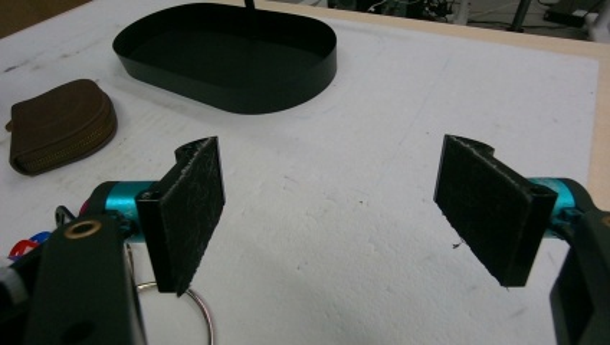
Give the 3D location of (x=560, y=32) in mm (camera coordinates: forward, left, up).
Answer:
(1532, -1260, 690)

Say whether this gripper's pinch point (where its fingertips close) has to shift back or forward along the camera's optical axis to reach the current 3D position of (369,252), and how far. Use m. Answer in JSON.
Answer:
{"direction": "forward", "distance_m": 0.079}

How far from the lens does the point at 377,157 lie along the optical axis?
0.244 meters

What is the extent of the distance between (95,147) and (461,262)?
0.309 meters

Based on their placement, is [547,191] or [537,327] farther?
[537,327]

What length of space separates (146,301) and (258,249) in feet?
0.239

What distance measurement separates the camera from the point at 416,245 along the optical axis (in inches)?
7.52

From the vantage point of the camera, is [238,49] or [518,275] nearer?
[518,275]

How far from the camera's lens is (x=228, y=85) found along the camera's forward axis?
33.8 cm

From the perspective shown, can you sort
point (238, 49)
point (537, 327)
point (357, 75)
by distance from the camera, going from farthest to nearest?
point (238, 49), point (357, 75), point (537, 327)

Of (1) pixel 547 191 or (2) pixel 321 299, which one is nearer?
(1) pixel 547 191

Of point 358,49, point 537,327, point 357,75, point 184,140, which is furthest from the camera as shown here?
point 358,49

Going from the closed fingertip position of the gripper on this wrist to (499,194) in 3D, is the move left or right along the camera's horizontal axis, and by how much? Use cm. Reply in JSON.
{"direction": "right", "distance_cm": 3.9}

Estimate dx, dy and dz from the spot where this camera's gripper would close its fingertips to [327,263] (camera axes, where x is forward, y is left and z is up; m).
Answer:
(0.078, -0.005, -0.049)

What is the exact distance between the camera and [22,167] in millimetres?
265

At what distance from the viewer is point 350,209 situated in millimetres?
215

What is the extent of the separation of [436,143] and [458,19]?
1.692m

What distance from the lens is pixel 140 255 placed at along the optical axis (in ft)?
0.685

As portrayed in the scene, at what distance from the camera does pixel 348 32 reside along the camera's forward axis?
394 mm

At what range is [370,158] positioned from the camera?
0.244 metres

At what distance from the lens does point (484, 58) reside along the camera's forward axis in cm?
32.0

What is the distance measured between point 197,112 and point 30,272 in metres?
0.267

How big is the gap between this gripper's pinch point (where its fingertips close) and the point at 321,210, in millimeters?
106

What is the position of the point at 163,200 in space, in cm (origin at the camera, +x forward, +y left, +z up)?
(7.3, 3.3, -0.7)

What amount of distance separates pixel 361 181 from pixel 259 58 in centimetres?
22.3

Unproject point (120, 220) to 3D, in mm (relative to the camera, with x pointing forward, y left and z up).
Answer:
(75, 45, -12)

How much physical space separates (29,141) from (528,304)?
380 millimetres
